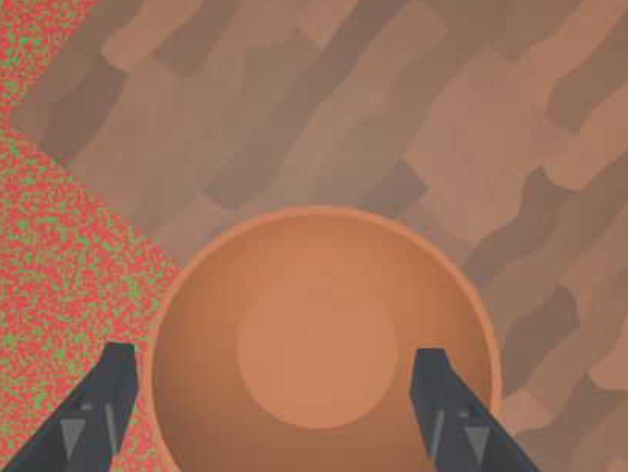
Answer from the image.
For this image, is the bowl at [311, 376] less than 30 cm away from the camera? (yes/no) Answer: Yes
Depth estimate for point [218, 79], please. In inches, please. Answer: Roughly 9.0 in.
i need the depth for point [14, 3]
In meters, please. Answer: It's about 0.223 m away.
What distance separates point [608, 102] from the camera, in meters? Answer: Looks like 0.233 m.
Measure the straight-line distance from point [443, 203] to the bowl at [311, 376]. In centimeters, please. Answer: That's roughly 9.0 cm.
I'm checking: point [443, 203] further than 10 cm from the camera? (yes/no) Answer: Yes
